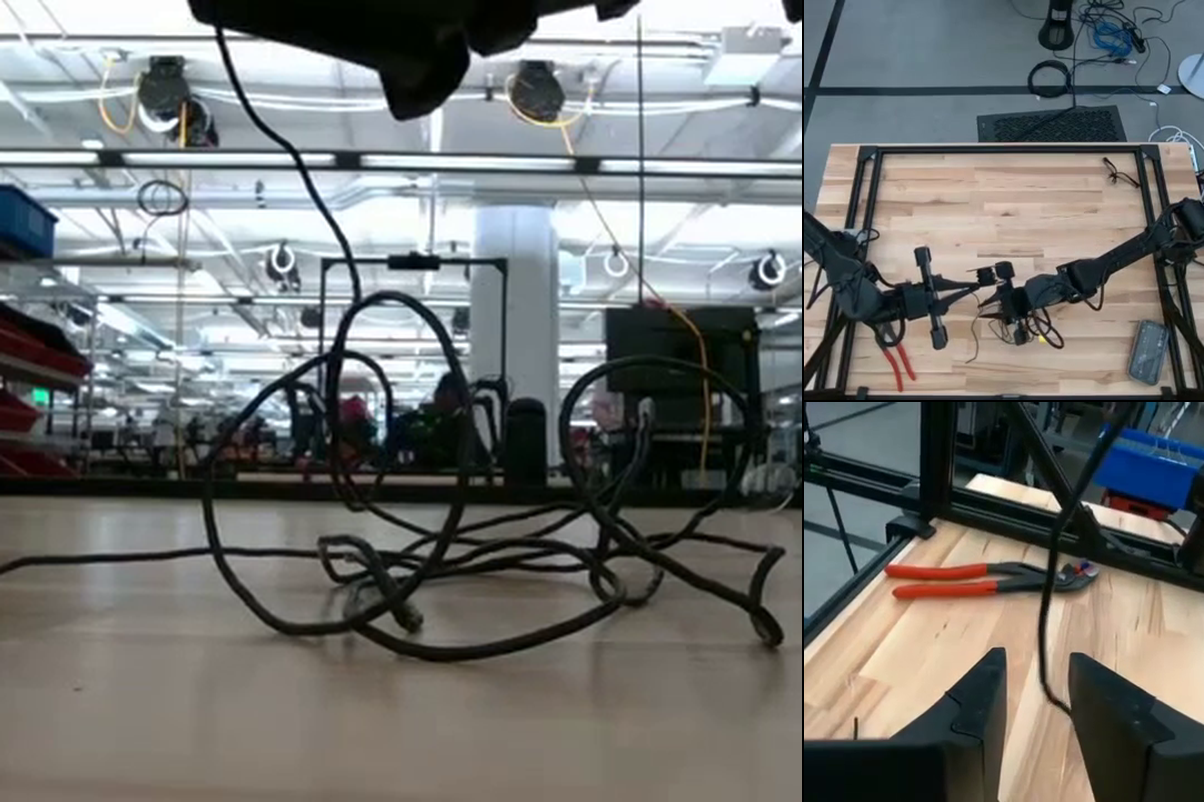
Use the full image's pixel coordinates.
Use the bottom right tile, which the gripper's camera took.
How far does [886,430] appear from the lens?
2858 mm

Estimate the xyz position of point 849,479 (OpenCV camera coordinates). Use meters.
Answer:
(-0.217, -0.173, 0.505)

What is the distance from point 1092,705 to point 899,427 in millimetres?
3353

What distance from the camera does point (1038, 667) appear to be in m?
0.32

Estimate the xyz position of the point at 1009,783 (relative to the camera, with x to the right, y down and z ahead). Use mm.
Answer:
(4, 123, 242)

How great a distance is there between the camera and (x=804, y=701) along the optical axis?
26.4cm

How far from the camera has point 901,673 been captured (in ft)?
0.97

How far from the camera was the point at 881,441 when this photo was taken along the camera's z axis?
265.8 centimetres

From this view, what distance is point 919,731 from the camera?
0.06 metres

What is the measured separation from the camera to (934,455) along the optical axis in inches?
17.42

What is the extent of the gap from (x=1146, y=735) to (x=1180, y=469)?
6.068 ft

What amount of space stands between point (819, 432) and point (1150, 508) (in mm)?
2387

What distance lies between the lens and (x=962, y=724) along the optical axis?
6.2 cm

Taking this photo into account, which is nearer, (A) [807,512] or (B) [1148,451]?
(B) [1148,451]

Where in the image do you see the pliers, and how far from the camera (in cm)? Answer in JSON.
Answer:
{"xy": [965, 590], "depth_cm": 37.6}

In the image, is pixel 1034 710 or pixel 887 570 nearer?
pixel 1034 710

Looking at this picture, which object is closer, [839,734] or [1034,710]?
[839,734]

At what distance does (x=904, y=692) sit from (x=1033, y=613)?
156 mm
